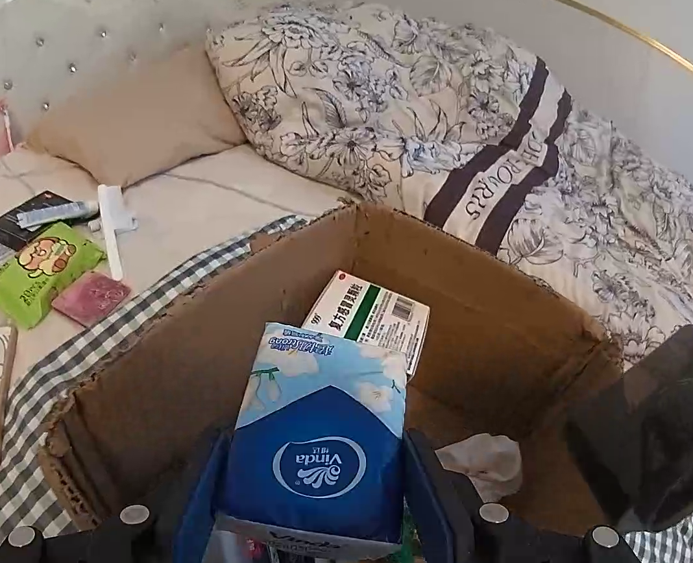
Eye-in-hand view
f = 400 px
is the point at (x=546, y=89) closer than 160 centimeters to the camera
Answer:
Yes
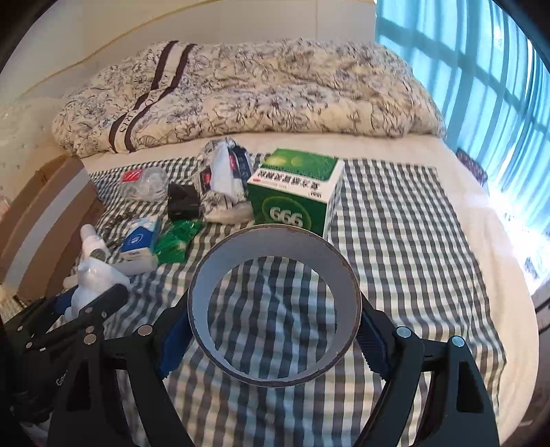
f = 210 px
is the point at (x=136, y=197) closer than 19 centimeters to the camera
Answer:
No
